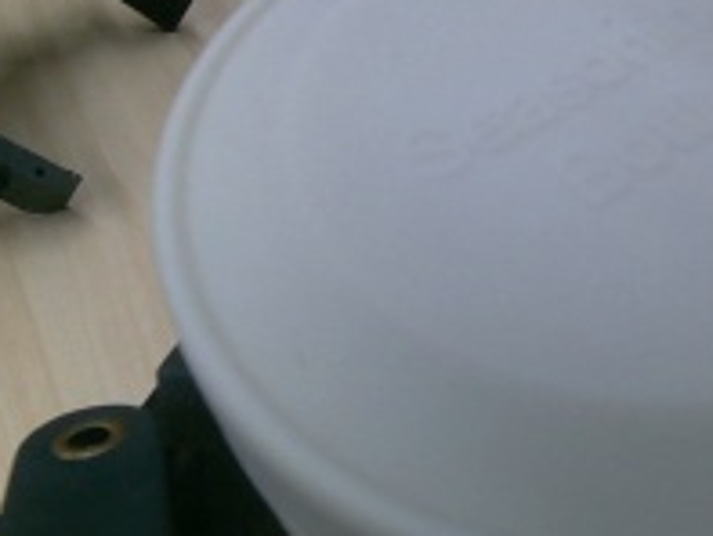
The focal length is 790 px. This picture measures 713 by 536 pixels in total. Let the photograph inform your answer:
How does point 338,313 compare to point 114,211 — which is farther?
point 114,211

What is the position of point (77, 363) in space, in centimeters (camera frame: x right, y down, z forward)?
(-7.4, 2.6, 23.1)

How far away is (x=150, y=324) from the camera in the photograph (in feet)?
0.770

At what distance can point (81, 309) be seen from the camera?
242mm

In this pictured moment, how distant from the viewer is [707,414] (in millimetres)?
58

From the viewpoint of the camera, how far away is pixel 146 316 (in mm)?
236

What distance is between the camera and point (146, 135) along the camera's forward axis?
28.6 centimetres

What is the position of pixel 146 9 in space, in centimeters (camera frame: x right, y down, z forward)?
(-7.8, -9.8, 30.9)

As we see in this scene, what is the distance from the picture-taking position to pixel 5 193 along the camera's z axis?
0.257m

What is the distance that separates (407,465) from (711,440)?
0.023 meters

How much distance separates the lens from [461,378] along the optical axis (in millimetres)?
63

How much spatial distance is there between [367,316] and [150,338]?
0.175 m

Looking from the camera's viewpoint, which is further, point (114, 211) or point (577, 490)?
point (114, 211)

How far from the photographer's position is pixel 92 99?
0.303 metres

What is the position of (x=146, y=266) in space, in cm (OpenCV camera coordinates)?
(-6.1, -0.1, 24.8)

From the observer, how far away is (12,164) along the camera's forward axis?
246 millimetres
